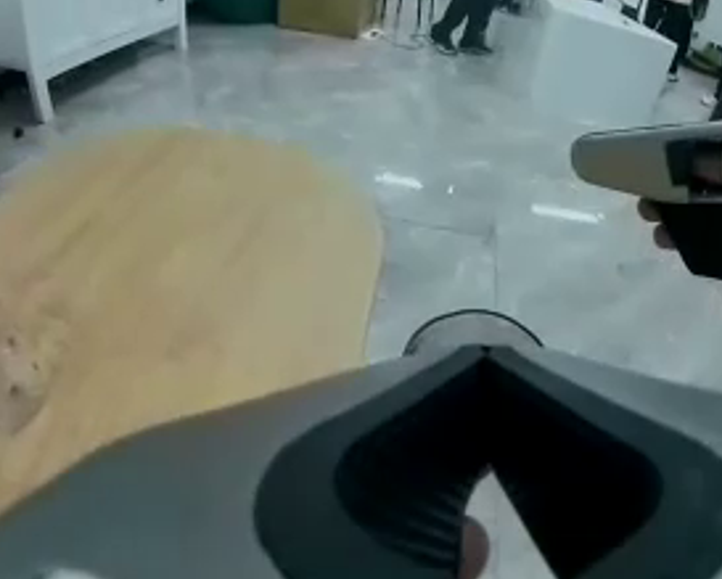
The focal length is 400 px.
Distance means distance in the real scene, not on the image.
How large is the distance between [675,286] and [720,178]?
1.252m

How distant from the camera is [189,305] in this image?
417 mm

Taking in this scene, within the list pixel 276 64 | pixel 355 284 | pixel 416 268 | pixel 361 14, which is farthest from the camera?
pixel 361 14

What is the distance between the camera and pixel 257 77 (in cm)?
180.2

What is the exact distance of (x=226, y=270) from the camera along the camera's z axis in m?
0.447

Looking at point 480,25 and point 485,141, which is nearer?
point 485,141

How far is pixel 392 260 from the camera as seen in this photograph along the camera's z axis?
1099 mm

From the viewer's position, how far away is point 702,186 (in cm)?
11.7

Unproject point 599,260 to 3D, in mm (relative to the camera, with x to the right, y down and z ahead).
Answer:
(731, -55, 1122)

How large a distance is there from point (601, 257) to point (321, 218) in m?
1.006

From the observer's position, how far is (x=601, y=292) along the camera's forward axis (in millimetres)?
1037

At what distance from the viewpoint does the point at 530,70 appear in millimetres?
1870

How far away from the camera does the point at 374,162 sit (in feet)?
4.603

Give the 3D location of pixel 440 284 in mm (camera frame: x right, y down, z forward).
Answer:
(202, -9, 1053)

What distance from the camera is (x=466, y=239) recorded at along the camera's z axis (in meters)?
1.167

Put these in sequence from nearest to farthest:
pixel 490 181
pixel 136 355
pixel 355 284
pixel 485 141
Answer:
pixel 136 355 → pixel 355 284 → pixel 490 181 → pixel 485 141

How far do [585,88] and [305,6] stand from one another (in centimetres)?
190.4

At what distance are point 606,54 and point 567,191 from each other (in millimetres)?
971

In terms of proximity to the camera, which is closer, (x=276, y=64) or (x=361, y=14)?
(x=276, y=64)

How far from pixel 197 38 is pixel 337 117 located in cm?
130.3

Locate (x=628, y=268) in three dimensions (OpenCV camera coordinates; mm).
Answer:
(825, -20, 1099)

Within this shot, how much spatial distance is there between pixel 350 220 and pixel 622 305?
35.42 inches

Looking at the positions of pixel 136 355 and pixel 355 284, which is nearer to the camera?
pixel 136 355
